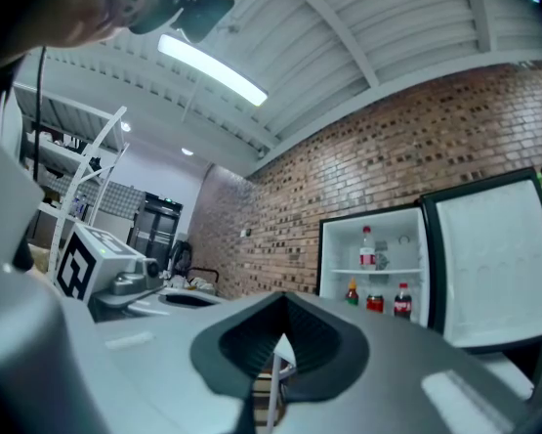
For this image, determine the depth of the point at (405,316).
It's about 31.1 cm away.
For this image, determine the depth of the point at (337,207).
It's about 103.2 cm away.
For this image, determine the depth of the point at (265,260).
It's about 149.8 cm away.
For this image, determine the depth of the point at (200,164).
It's about 606.9 cm away.
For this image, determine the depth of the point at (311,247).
It's about 111.2 cm away.
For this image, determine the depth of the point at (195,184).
It's about 588.8 cm away.
